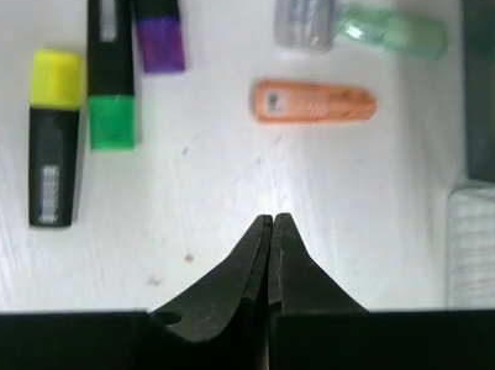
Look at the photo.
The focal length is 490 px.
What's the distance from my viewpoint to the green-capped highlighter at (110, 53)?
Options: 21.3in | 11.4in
11.4in

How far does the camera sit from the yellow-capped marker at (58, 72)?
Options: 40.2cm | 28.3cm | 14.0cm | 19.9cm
28.3cm

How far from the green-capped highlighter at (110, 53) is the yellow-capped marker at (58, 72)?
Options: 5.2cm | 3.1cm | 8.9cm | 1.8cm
3.1cm

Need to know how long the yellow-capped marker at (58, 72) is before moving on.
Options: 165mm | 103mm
103mm

